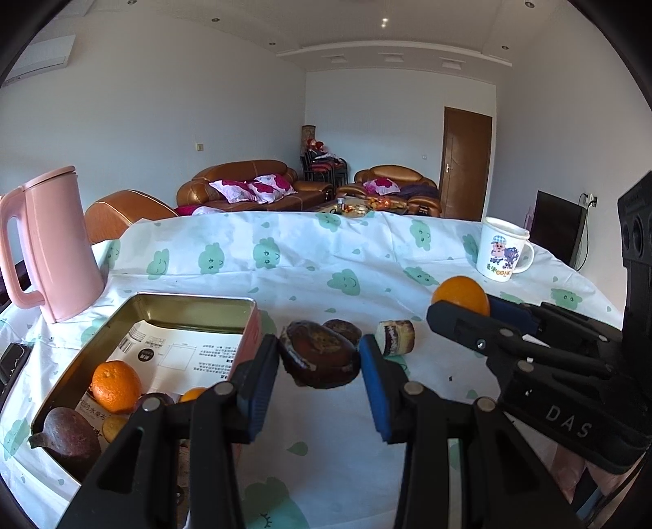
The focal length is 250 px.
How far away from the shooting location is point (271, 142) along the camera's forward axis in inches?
139.75

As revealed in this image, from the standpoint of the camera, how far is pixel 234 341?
0.229m

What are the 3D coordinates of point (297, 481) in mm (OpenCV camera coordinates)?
(-13, 127, 117)

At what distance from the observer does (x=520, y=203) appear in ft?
8.109

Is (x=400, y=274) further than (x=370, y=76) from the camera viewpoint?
No

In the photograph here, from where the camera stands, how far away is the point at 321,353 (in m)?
0.109

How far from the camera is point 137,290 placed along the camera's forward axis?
0.949ft

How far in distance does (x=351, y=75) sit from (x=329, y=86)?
0.498m

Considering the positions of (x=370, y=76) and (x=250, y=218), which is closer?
(x=250, y=218)

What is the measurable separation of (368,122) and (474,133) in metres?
1.946

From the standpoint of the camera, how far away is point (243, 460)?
128 mm

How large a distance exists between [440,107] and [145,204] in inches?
177.61

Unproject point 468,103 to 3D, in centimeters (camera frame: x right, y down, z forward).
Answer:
(260.4, -304.2, 293.2)

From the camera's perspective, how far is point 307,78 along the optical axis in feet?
12.362

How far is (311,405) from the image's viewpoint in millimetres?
174

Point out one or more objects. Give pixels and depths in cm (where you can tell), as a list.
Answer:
- dark purple fruit (69, 438)
- pink kettle (53, 243)
- dark brown fruit (320, 356): 10.8 cm
- tin (191, 303): 22.5 cm

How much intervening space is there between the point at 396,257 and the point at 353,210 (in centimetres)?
176.6

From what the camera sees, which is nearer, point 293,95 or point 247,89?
point 247,89
